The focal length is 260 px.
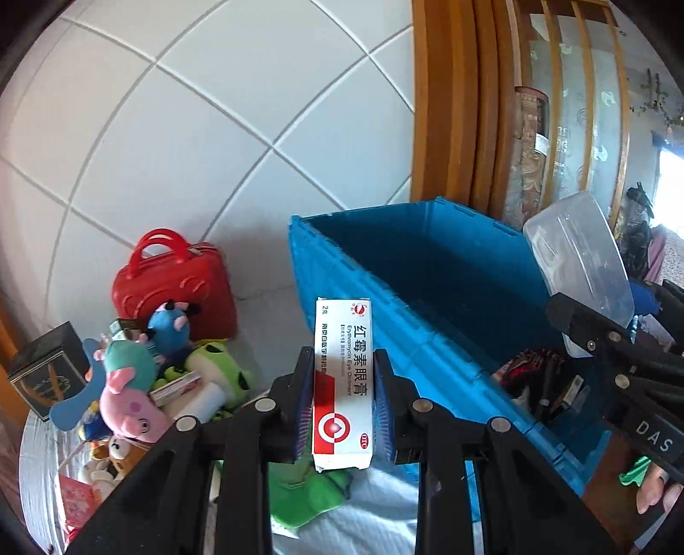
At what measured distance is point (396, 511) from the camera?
29.1 cm

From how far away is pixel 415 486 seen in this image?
32.3 centimetres

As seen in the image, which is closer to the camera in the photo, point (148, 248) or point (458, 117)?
point (148, 248)

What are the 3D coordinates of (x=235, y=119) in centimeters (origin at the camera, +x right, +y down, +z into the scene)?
(-25.5, -41.0, 50.7)

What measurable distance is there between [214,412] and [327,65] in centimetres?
83.3

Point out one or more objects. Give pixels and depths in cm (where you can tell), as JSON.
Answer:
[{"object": "red case", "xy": [171, 290], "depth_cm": 47.3}, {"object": "clear box", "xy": [582, 265]}, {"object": "blue crate", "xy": [419, 316]}, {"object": "dark box", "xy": [43, 367]}]

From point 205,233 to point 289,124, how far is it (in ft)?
1.17

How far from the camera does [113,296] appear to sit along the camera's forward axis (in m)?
0.42

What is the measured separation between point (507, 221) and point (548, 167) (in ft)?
1.53

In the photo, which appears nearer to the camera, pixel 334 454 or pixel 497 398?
pixel 334 454

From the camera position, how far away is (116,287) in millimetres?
422

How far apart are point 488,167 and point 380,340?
0.87 metres

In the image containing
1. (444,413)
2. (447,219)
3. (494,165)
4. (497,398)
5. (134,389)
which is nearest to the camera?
(444,413)

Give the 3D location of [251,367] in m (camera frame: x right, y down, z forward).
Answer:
(-0.194, 0.174, 0.537)

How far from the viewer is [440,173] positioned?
74.3 cm

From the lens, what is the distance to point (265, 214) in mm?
674

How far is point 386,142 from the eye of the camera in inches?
28.42

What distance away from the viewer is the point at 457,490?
0.04 m
